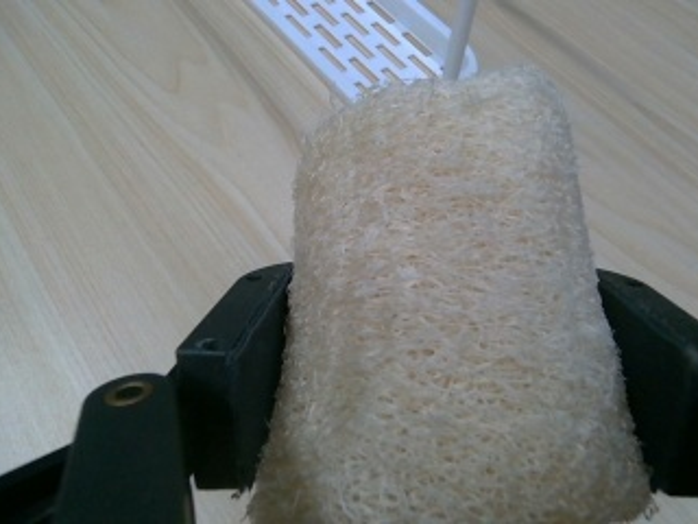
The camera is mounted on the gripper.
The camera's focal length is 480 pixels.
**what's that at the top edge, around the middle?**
It's a white slotted plastic piece, like a rack or tray.

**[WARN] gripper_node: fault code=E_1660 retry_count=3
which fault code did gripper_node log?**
E_1660

**What's the depth of the surface at column 655, row 145 in this frame, in centimetres?**
Approximately 23.2 cm

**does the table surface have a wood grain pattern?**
Yes, the surface shows a light wood grain.

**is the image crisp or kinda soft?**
It's a bit soft and grainy overall.

